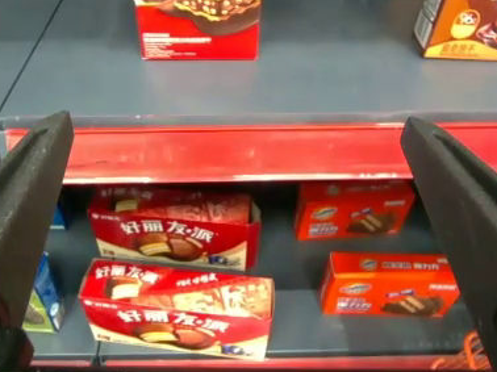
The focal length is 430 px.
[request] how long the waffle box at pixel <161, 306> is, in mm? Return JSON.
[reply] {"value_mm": 240}
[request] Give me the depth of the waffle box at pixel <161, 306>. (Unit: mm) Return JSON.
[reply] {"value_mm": 532}
